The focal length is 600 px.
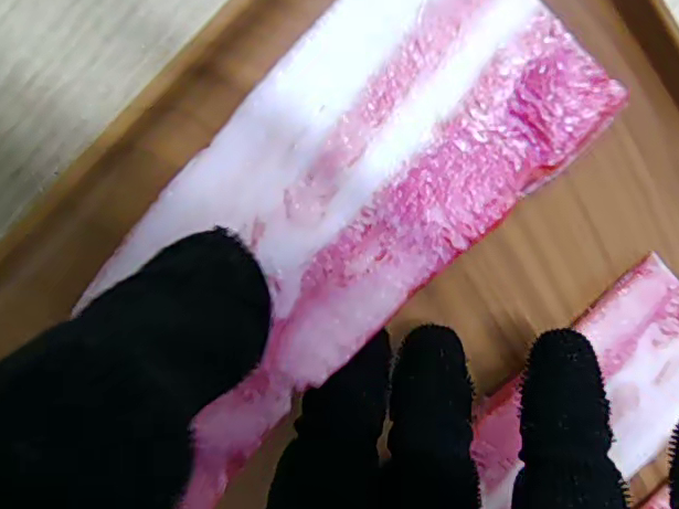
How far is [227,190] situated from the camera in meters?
0.137

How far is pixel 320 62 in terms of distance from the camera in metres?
0.133

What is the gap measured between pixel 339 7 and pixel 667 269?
113 millimetres

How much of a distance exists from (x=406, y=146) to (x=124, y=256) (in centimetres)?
7.0

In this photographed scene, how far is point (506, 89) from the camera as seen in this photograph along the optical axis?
0.131 meters

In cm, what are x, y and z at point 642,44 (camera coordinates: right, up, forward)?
(7.2, 5.0, 14.3)

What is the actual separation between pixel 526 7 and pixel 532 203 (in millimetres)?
47

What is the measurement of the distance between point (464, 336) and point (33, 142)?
11.6cm

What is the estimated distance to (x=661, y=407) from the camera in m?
0.180

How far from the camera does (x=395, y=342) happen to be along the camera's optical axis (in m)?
0.163

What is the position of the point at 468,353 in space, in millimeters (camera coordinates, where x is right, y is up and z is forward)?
(38, -29, 169)

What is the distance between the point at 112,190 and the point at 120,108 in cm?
1.9

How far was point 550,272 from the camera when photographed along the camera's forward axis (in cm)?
16.3

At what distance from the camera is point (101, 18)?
0.132m

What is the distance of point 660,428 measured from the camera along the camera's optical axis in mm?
182

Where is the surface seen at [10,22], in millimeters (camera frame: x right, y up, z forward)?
(-66, 46, 131)

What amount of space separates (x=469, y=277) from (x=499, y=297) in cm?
1.1

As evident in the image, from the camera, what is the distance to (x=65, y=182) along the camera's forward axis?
0.142m
